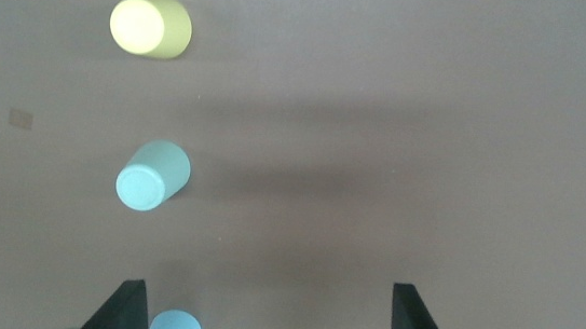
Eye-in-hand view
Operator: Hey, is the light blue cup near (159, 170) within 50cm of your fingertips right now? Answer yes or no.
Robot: yes
